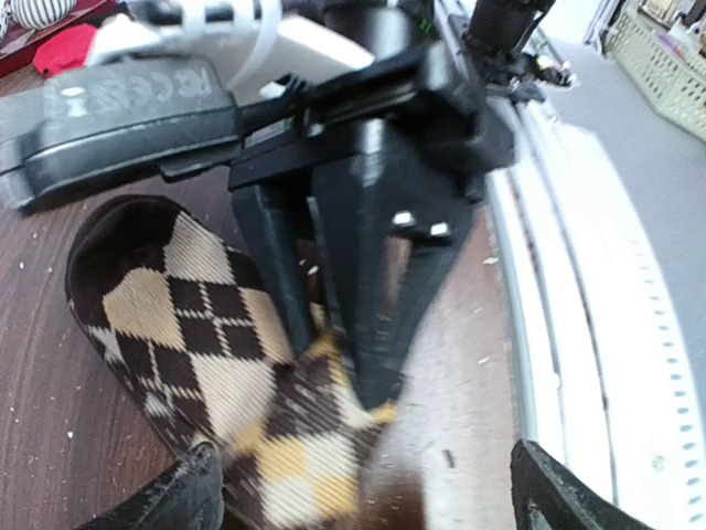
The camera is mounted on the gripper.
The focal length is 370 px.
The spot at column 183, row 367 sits 13.3 cm from the camera.
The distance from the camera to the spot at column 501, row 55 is 31.2 cm.
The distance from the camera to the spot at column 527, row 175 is 23.7 cm.
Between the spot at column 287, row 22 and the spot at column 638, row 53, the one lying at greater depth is the spot at column 638, row 53.
